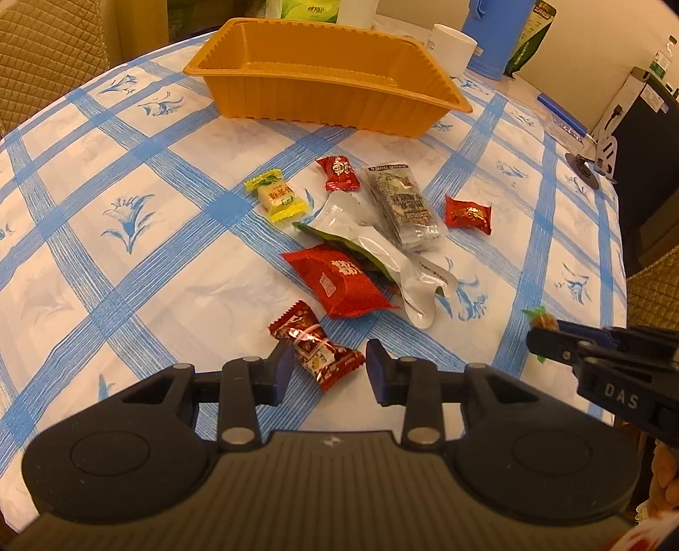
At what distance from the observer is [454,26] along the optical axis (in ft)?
3.044

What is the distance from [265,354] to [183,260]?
8.6 centimetres

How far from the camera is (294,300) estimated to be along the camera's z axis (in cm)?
19.9

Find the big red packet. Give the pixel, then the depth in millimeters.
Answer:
[342,282], 176 millimeters

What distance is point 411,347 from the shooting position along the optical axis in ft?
0.645

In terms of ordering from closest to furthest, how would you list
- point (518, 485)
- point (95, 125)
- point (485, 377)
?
point (518, 485) < point (485, 377) < point (95, 125)

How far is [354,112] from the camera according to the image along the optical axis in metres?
0.285

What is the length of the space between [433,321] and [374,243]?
2.69 inches

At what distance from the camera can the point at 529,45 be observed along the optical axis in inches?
20.23

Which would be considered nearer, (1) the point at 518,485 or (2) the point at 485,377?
(1) the point at 518,485

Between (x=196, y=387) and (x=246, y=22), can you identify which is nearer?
(x=196, y=387)

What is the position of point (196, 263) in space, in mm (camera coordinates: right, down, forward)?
(-90, -3, 200)

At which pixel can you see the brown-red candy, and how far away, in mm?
(316, 346), 171 mm

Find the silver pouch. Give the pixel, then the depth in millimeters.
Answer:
[382, 254], 201 millimeters

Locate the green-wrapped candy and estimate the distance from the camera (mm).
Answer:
[540, 317], 185 mm

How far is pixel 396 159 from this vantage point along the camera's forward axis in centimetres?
29.5

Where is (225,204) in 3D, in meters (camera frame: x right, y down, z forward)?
(-0.081, -0.048, 0.229)

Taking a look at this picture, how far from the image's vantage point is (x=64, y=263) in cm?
17.7

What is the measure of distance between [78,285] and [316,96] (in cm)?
25.5

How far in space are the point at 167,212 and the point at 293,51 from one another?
1.003ft

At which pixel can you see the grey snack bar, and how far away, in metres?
(405,204), 0.233 metres

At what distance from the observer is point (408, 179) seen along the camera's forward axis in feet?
0.822
